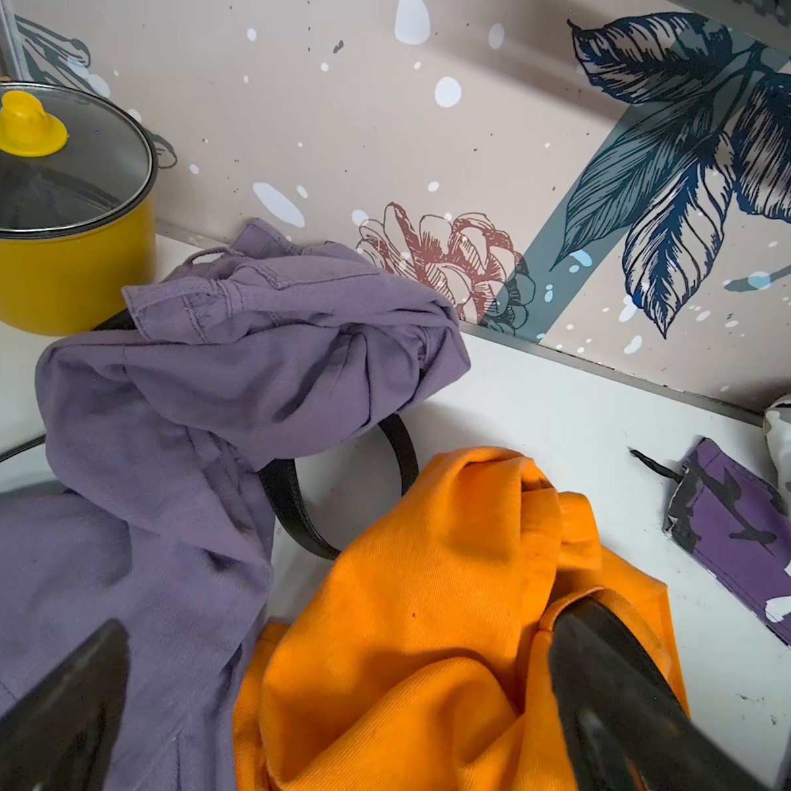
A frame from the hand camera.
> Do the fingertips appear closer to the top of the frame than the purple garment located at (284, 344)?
no
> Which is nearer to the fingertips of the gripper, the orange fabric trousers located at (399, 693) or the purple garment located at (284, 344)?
orange fabric trousers
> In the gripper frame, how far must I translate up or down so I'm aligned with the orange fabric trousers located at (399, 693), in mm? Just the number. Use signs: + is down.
152
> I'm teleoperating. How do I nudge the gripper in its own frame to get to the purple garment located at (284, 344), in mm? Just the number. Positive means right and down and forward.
[-38, 32, 240]
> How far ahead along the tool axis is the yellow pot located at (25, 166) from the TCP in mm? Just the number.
287
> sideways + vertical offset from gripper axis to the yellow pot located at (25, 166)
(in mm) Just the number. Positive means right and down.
[-222, -76]
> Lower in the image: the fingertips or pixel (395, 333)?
the fingertips
